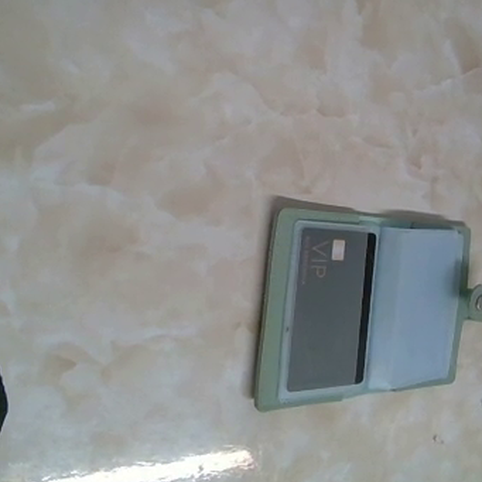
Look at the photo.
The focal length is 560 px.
Operator: how big is the dark card lengthwise
Give it in centimeters.
Robot: 8.6
Operator: In the actual world, the grey-green soft bifold card holder near (414,307) is how far from the dark card near (332,307), in centimeters?
Robot: 6.2
Operator: Estimate the camera's range to the dark card. Give it in centimeters.
Robot: 30.1
Operator: which one is more distant the grey-green soft bifold card holder or the beige marbled tabletop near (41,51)
Robot: grey-green soft bifold card holder
